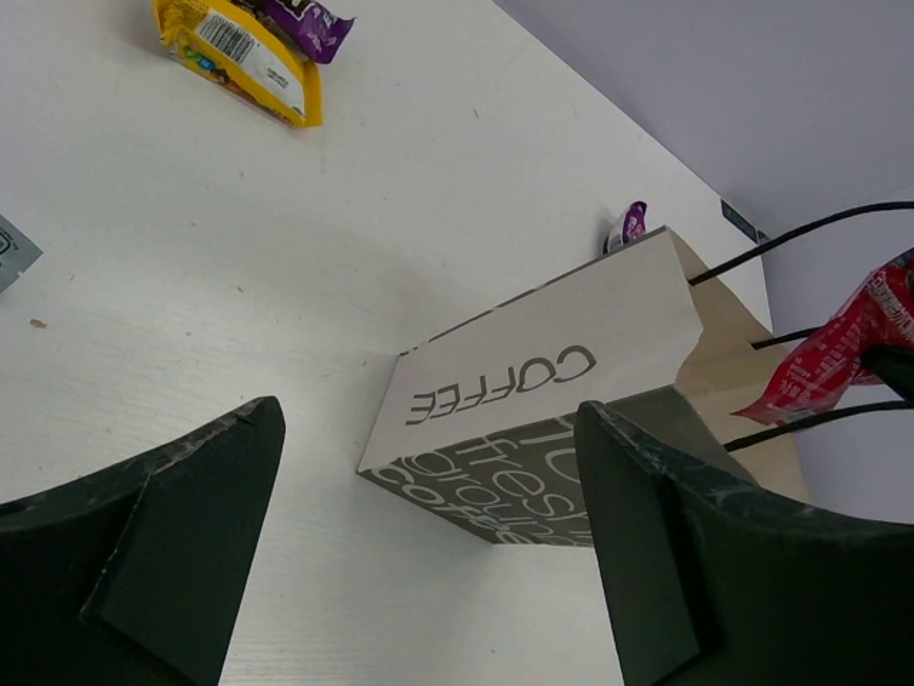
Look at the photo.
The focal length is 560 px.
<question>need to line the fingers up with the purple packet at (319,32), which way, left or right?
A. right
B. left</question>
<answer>B. left</answer>
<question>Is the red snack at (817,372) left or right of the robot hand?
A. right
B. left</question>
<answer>A. right</answer>
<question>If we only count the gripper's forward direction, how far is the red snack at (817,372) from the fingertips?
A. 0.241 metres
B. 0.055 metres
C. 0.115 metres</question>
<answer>B. 0.055 metres</answer>
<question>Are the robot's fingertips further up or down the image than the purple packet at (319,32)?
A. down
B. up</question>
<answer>A. down</answer>
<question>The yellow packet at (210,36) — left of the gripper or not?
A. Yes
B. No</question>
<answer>A. Yes</answer>
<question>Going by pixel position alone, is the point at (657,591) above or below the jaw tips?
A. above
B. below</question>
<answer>B. below</answer>
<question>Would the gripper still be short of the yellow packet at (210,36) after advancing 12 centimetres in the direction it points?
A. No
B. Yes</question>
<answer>B. Yes</answer>
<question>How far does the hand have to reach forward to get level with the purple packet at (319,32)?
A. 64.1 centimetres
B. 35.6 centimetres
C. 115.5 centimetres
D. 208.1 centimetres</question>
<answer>B. 35.6 centimetres</answer>
